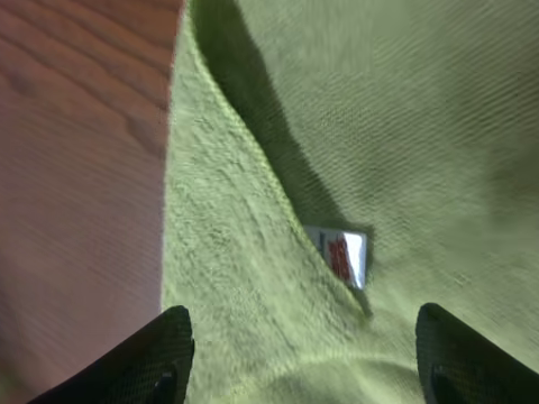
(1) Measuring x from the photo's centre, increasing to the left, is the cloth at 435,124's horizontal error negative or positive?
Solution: Negative
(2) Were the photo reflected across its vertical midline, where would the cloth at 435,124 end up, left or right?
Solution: Left
